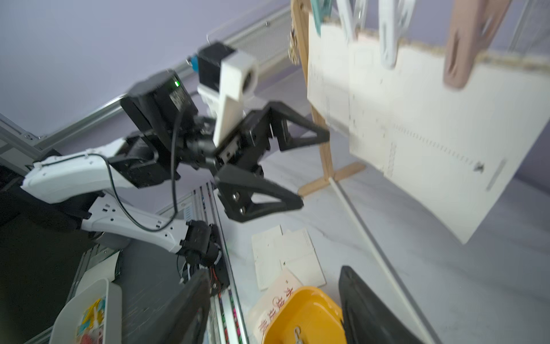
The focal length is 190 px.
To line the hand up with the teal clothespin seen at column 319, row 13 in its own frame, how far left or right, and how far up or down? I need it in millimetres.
Move the gripper 58 mm to the right and 141 mm up.
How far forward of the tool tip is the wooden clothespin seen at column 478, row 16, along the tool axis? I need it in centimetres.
7.1 cm forward.
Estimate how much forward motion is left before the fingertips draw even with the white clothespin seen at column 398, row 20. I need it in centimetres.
The white clothespin seen at column 398, row 20: 12.8 cm.
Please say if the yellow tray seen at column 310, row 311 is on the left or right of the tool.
For the yellow tray seen at column 310, row 311, it's right.
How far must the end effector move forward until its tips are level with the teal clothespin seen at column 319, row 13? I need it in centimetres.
Close to 23.2 cm.
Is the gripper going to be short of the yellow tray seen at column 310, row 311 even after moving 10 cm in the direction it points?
yes
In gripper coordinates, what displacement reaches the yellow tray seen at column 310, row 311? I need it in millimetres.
The TCP reaches the yellow tray seen at column 310, row 311 after a tool-frame translation of 83 mm to the right, 360 mm down and 183 mm forward.
